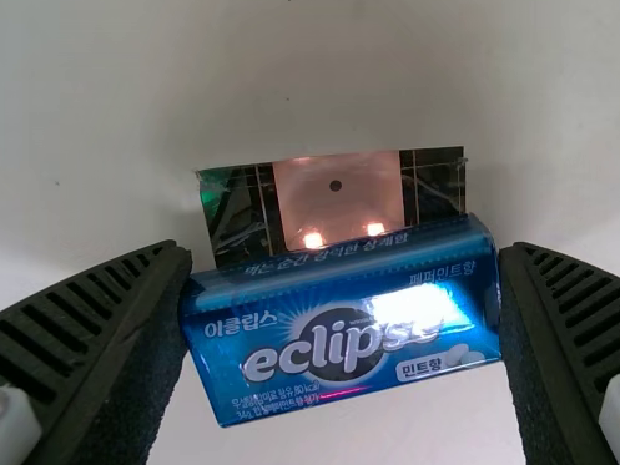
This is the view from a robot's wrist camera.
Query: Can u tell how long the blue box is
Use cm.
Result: 7 cm.
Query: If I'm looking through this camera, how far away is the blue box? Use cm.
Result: 11 cm.
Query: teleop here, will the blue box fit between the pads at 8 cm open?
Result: Yes.
